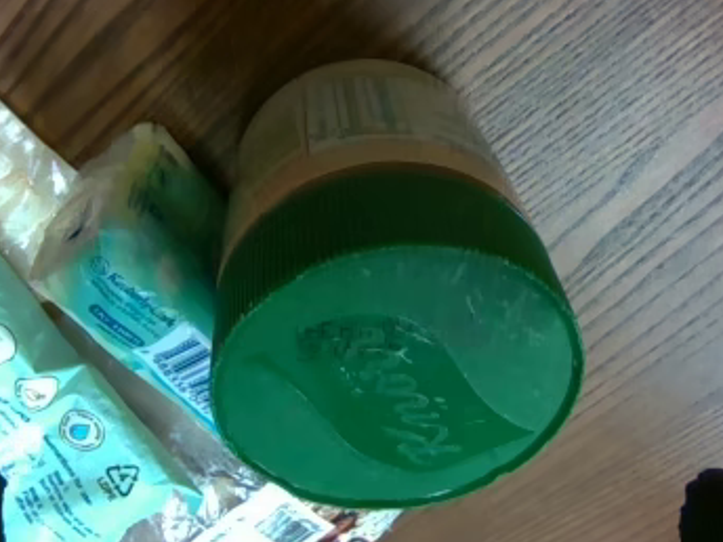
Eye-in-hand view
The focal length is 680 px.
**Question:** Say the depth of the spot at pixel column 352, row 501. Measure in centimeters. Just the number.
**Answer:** 13.6

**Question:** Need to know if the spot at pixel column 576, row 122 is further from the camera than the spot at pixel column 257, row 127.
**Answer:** Yes.

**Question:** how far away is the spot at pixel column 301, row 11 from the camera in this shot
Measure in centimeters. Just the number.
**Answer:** 16.1

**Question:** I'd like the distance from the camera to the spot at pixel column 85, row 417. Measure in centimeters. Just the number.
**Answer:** 18.6

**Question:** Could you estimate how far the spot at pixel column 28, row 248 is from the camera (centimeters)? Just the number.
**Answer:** 18.4

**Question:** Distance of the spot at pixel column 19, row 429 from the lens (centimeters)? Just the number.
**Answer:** 18.6

